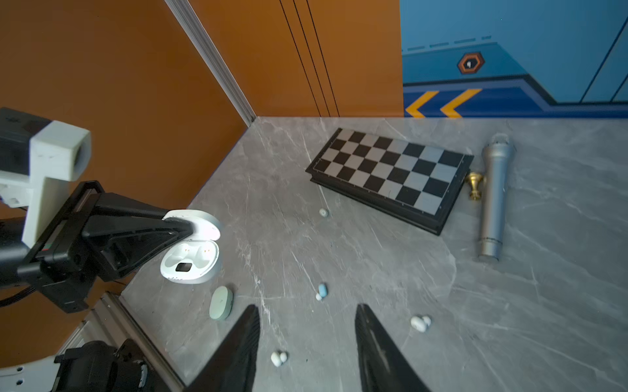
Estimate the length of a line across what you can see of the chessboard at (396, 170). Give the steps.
Actual size ≈ 31.6 cm
Opposite edges: (328, 141), (457, 196)
Apparent size = √((457 - 328)² + (196 - 141)²) = 140 px
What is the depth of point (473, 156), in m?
0.415
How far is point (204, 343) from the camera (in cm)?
44.1
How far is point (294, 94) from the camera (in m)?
0.751
